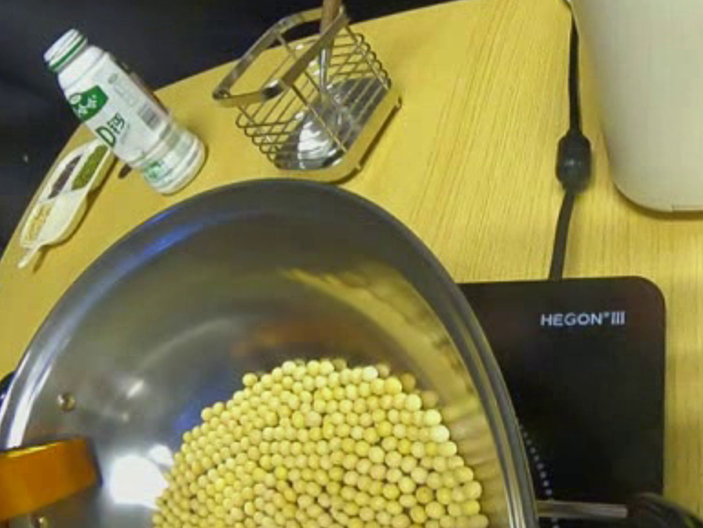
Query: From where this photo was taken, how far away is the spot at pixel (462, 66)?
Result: 40.4 cm from the camera.
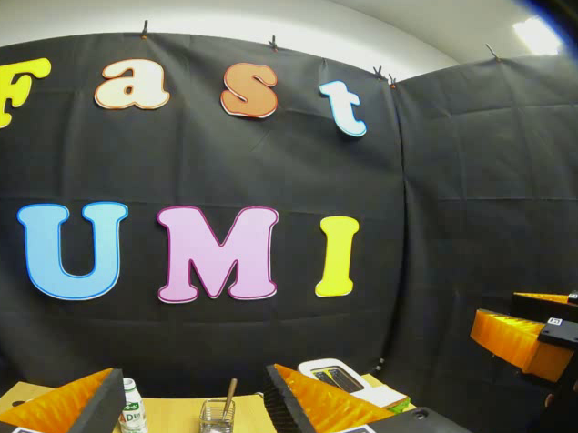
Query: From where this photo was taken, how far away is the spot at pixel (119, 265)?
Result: 66.7 cm from the camera.
